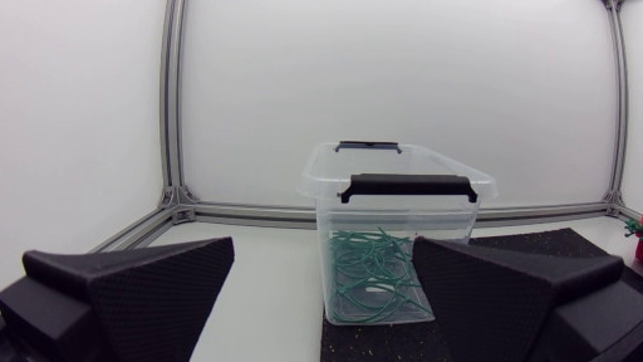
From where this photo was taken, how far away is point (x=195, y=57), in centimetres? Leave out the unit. 57.5
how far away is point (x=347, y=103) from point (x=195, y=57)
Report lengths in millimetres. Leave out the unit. 373
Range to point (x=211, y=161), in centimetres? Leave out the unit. 63.0
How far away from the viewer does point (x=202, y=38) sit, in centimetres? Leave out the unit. 56.4
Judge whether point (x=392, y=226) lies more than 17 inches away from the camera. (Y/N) N.
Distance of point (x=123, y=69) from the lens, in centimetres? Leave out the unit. 42.1
